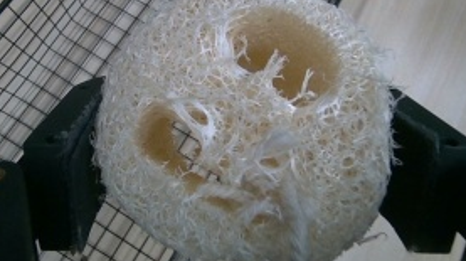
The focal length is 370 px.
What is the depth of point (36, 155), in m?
0.066
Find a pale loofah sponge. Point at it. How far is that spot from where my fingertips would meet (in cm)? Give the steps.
Where the fingertips would meet: at (229, 101), depth ≈ 11.4 cm
Pale loofah sponge: at (246, 128), depth ≈ 6.1 cm
Ahead = object depth - fingertip depth = 6.1 - 11.4 = -5.3 cm
Right of the fingertips ≈ -0.2 cm
Down from the fingertips ≈ 0.1 cm
Distance = sqrt(ahead^2 + right^2 + down^2) = sqrt((-5.3)^2 + (-0.2)^2 + 0.1^2) = 5.3 cm
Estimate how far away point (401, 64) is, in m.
0.275
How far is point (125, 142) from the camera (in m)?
0.062
